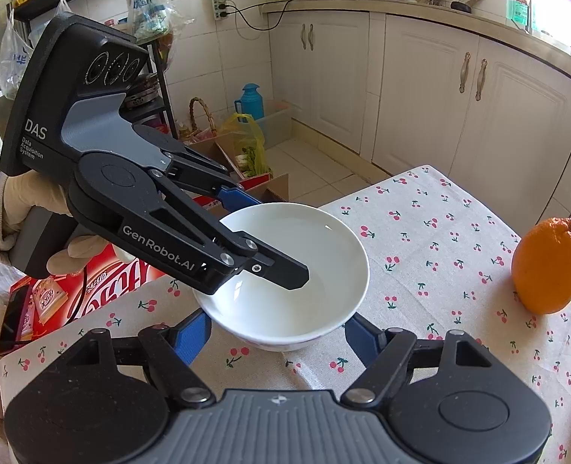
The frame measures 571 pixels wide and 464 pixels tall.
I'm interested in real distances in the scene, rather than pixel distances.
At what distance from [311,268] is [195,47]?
60.83 inches

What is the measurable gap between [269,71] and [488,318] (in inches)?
68.17

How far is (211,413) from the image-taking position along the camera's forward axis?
4.7 cm

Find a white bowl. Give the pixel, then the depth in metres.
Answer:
(288,240), 0.184 metres

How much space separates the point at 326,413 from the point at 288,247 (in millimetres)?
139

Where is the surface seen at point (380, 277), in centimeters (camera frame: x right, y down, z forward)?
(8.0, 3.8, 22.4)

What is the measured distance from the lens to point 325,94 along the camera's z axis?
49.73 inches

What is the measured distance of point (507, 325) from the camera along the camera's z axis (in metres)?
0.180

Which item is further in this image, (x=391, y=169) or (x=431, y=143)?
(x=391, y=169)

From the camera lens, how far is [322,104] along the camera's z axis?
1327 millimetres

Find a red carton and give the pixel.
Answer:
(101, 289)

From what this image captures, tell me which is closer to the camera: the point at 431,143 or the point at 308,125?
the point at 431,143

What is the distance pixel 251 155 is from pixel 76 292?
900mm

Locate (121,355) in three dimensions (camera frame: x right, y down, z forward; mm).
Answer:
(-55, 40, 75)

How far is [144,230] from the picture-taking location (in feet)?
0.314

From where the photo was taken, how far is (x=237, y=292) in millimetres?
158

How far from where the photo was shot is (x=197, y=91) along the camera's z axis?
138.2cm

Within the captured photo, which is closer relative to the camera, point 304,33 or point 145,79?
point 145,79

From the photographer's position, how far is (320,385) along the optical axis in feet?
0.536
